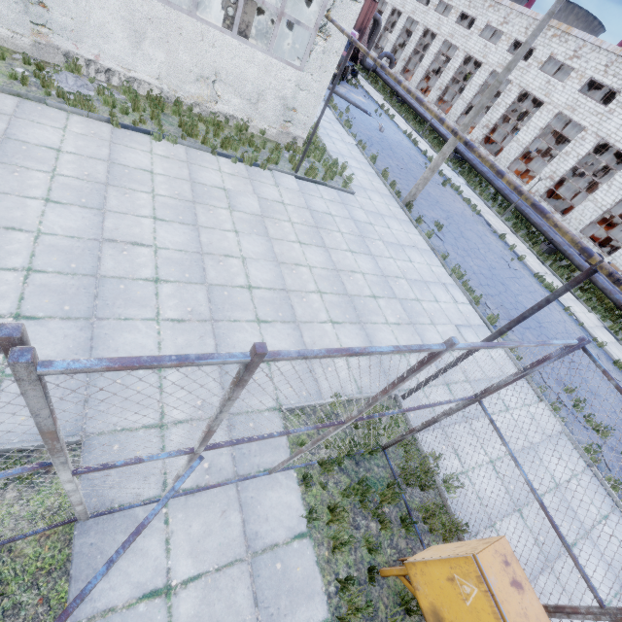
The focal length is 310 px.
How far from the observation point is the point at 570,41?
25141mm

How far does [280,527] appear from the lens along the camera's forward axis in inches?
183

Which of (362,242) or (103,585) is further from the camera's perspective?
(362,242)

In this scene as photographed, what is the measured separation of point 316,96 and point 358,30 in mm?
19382

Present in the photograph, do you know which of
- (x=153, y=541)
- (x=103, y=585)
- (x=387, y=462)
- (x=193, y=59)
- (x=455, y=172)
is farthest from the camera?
(x=455, y=172)

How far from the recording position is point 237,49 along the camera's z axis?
423 inches

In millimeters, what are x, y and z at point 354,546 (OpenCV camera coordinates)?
(687, 3745, 4941)

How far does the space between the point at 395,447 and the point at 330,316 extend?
3.38 m

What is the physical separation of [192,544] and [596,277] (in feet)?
84.6

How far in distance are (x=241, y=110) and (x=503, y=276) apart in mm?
14384

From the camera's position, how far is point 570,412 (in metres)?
10.4

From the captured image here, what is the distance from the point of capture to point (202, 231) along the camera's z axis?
7.94 metres

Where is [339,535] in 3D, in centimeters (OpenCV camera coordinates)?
(43, 335, 465)

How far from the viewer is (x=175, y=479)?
131 inches

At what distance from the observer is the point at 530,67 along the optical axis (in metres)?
27.6

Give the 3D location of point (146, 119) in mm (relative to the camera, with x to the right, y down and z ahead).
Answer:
(-5342, -6225, 10086)

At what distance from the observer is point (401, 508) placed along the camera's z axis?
18.6 feet

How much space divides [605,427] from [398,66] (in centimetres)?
4757

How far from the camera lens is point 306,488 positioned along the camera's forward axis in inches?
201

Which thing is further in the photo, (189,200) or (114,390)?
(189,200)

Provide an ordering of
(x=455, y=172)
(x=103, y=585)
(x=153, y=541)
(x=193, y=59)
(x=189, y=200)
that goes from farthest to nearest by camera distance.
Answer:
(x=455, y=172) → (x=193, y=59) → (x=189, y=200) → (x=153, y=541) → (x=103, y=585)

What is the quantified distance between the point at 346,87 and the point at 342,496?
1304 inches

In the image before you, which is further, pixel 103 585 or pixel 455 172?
pixel 455 172
